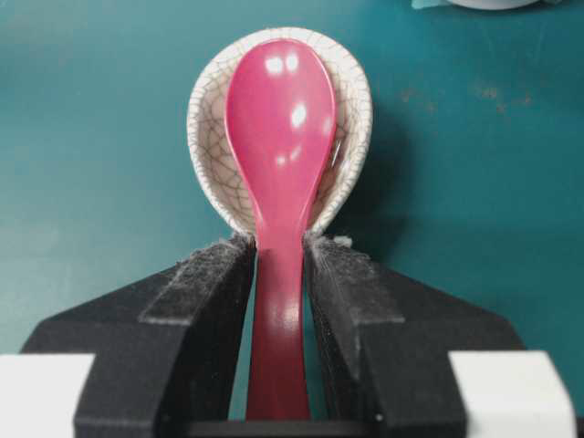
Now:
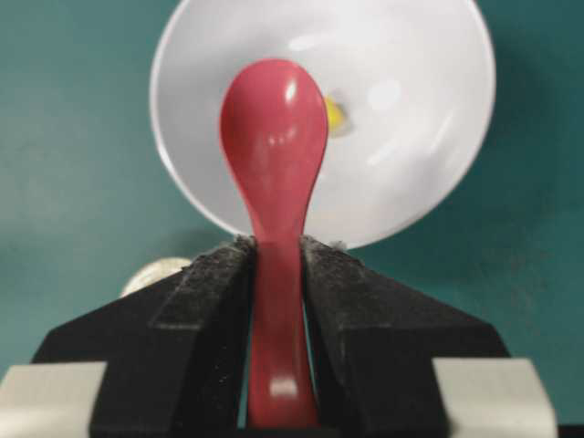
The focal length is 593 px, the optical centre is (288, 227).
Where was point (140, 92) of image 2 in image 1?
out of view
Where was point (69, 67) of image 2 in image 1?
out of view
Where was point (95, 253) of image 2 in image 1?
[166, 59]
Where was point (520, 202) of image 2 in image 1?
out of view
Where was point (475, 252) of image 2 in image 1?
out of view
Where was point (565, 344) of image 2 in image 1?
out of view
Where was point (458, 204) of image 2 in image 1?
out of view
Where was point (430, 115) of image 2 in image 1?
out of view
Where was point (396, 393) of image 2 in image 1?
on the gripper
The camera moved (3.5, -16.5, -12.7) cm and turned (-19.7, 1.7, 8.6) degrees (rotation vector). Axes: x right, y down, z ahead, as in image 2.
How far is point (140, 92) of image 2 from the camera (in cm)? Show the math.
In image 1: out of view, so can't triangulate
Depth ≈ 36.7 cm
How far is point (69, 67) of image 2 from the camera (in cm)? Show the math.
In image 1: out of view, so can't triangulate
Depth ≈ 37.7 cm
